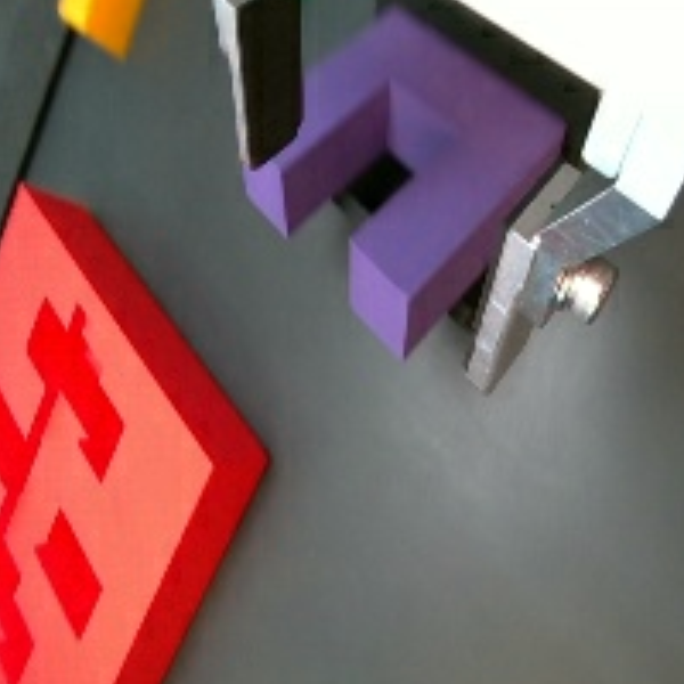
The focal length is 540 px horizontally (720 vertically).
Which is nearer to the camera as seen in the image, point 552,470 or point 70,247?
point 552,470

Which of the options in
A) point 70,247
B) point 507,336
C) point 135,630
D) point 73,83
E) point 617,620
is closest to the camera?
point 507,336

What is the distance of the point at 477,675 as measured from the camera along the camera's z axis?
0.261m

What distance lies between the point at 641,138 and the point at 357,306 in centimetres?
14.1

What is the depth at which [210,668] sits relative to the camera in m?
0.338

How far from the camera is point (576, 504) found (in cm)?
24.5

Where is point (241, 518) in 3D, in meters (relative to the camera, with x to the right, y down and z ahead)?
(-0.062, 0.082, 0.330)

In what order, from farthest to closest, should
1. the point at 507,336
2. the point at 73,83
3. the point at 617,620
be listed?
the point at 73,83 > the point at 617,620 > the point at 507,336

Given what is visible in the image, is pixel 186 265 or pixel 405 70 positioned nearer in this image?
pixel 405 70

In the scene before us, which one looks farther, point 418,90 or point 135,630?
point 135,630

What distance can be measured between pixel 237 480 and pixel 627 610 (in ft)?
0.653

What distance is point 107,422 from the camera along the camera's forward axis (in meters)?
0.364

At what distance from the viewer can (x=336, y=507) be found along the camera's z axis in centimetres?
30.2

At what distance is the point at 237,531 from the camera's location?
33.4cm

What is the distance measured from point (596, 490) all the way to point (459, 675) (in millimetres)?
96

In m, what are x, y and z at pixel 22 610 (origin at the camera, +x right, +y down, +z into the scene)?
(-0.212, 0.134, 0.348)

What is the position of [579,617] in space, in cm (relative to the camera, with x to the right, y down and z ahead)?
(10.7, 9.3, 24.1)

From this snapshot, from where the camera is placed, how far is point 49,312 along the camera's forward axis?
0.367 metres

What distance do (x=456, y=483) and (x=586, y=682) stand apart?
0.086 m

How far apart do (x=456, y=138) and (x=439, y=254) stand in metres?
0.050

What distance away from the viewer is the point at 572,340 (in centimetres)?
24.9

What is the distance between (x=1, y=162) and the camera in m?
0.453

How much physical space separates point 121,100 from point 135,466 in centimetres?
22.7
